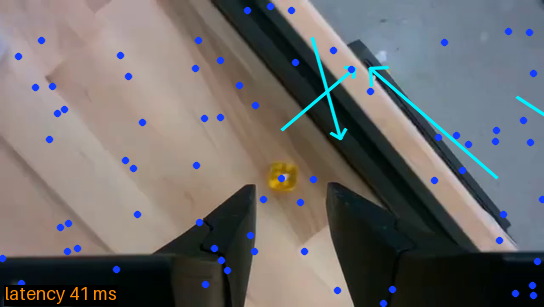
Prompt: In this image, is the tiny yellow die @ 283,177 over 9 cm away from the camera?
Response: yes

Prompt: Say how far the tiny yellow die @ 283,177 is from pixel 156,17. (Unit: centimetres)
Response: 11.0 cm

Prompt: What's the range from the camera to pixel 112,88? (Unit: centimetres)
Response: 14.8 cm

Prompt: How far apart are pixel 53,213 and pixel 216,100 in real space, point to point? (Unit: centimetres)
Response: 10.7 cm

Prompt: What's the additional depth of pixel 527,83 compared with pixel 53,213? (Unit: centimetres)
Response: 79.0 cm

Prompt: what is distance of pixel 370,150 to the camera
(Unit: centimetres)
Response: 13.4 cm

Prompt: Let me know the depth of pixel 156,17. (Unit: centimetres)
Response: 14.8 cm

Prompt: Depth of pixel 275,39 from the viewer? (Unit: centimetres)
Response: 13.3 cm

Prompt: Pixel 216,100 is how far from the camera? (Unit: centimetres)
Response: 15.0 cm

